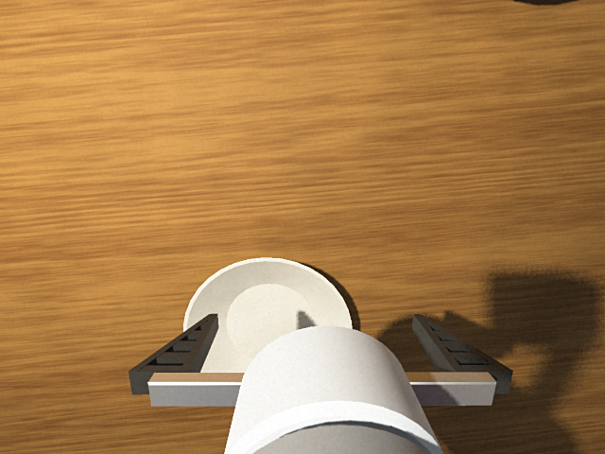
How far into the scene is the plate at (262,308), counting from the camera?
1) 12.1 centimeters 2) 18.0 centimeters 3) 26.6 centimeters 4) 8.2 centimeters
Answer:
3)
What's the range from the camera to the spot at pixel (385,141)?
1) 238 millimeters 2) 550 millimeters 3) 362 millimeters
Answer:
1)
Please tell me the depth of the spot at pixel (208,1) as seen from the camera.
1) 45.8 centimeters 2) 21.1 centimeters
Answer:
2)
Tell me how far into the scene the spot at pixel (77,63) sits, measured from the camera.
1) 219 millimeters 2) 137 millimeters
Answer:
1)
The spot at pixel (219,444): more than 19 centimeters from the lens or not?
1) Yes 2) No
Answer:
1)
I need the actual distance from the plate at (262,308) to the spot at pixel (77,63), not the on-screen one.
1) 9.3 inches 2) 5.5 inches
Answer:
1)
